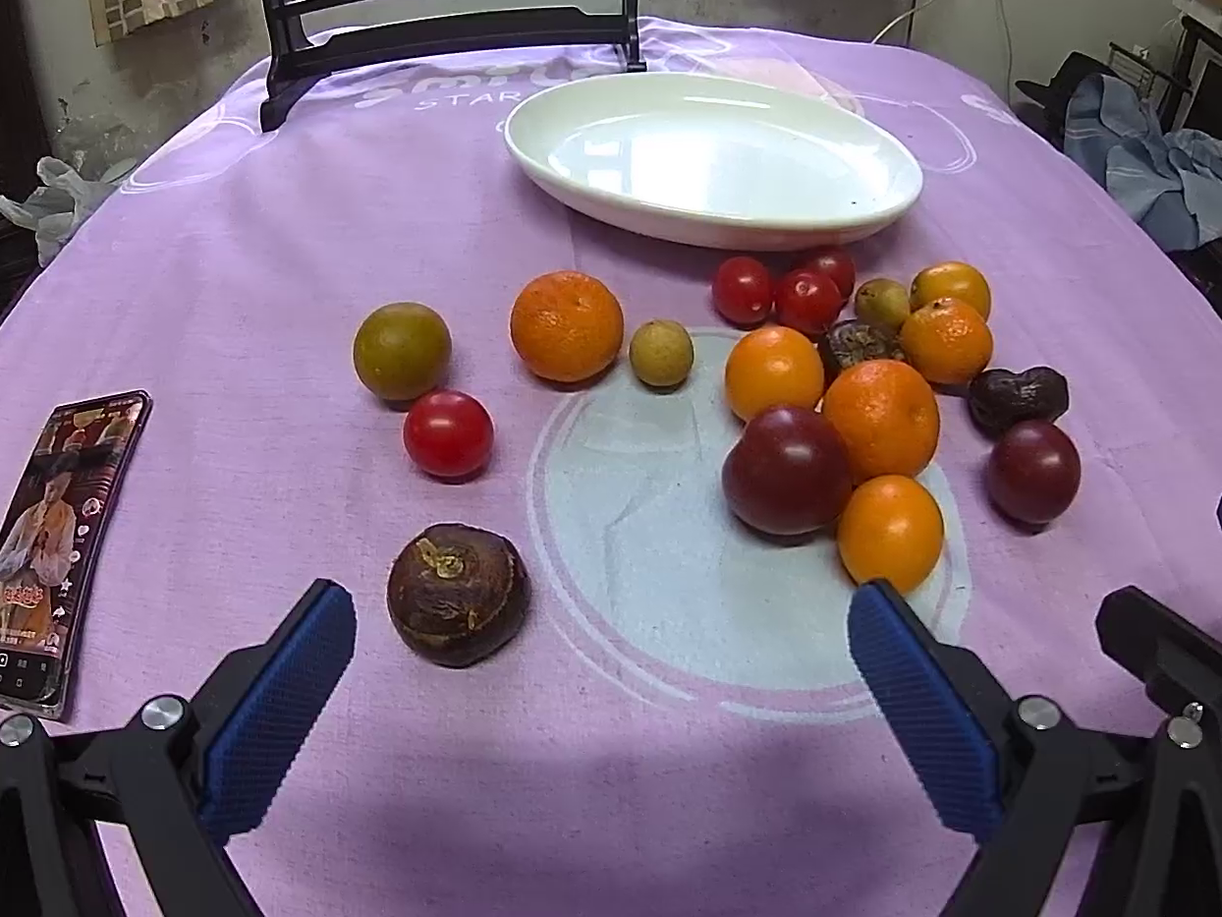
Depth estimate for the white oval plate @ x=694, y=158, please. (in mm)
around 361 millimetres
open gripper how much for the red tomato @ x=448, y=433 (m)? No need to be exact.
around 0.03 metres
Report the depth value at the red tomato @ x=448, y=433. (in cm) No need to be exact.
around 19 centimetres
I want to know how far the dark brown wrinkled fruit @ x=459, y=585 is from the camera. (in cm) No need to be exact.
around 16 centimetres
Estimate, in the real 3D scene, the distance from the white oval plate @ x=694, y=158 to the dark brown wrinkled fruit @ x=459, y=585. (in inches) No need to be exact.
around 12 inches
